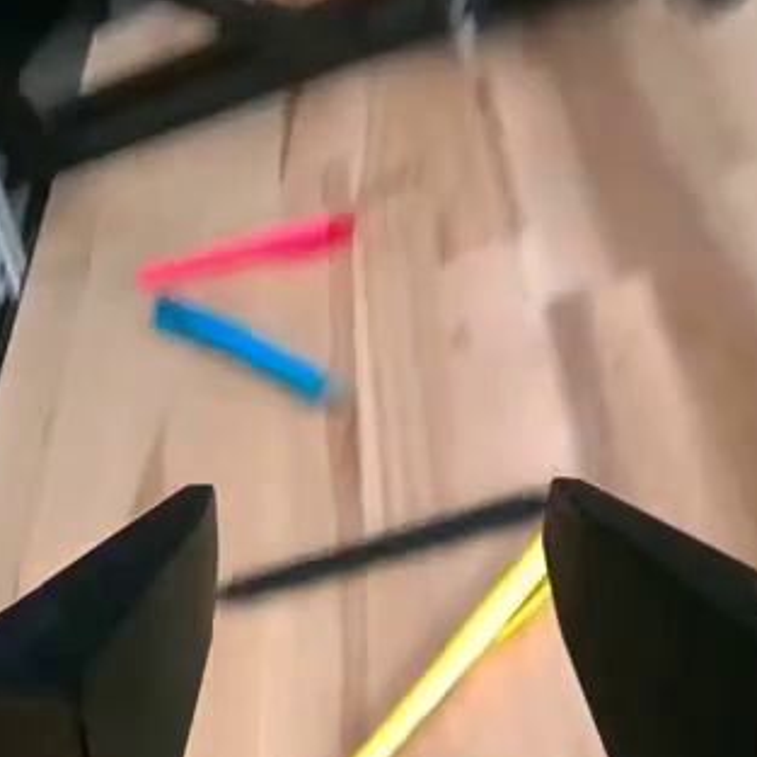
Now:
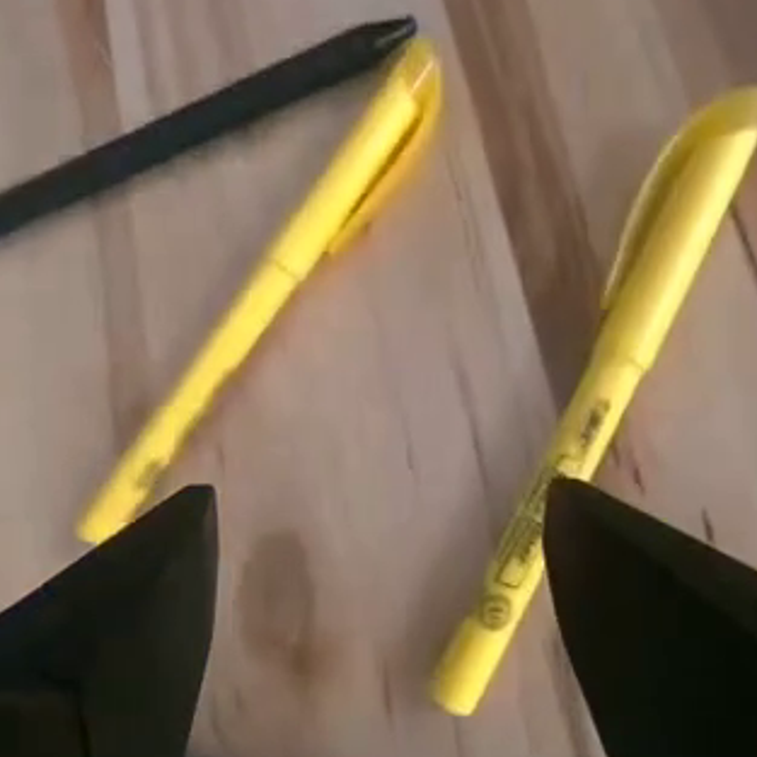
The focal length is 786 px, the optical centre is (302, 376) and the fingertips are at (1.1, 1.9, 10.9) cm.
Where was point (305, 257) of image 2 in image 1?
[480, 642]
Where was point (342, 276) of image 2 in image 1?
[504, 658]
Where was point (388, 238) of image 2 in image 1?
[537, 637]
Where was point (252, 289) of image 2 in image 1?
[443, 656]
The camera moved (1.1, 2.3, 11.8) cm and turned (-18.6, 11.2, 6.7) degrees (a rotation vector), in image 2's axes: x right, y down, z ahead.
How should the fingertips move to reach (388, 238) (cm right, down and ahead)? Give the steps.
In image 1: (537, 637)
Lens distortion: small
Without the rotation = (537, 637) rotated by (18.6, -11.2, -6.7) degrees = (381, 350)
Disparity in y = 350 - 238 = 112 px
Pixels from centre = 350 - 376 = -26 px
Depth = (focal length · move down - pixels from centre · move ahead) / disparity = (786 · 2.3 - (-26) · 11.8) / 112 = (1807.8 - (-306.8)) / 112 = 2114.6 / 112 = 18.9 cm
Right of the camera = (x - centre x) · depth / focal length = (388 - 302) · 18.9 / 786 = 2.1 cm
Down from the camera = (y - centre y) · depth / focal length = (238 - 376) · 18.9 / 786 = -3.3 cm
Offset = (right, down, depth) - fingertips = (2.1, -3.3, 18.9) - (1.1, 1.9, 10.9) = (1.0, -5.2, 8.0) cm
If I closed now, would that point be between the fingertips? no
